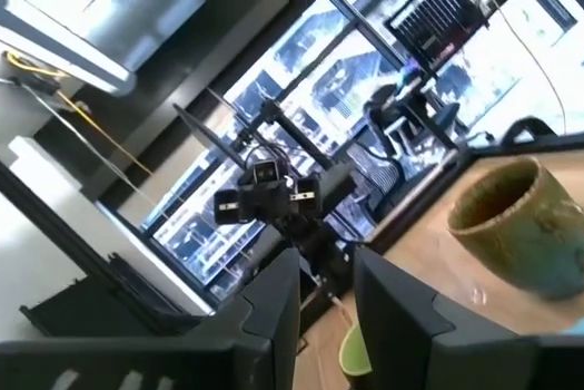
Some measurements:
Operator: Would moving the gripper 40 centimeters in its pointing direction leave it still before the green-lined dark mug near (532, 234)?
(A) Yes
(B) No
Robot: B
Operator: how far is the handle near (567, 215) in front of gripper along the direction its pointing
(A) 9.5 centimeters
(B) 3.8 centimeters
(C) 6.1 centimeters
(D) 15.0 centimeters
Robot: D
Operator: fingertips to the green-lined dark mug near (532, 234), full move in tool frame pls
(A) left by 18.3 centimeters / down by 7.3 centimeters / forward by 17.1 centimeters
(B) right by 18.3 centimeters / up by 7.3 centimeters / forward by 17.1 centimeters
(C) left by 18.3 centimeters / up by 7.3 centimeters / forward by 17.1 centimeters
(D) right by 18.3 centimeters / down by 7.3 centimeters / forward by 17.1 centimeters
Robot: D
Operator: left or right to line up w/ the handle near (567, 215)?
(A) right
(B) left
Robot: A
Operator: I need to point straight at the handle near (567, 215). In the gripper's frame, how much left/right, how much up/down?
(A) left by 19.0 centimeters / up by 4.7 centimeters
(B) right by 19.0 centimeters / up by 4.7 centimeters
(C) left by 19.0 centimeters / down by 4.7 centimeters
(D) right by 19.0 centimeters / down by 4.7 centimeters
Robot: D
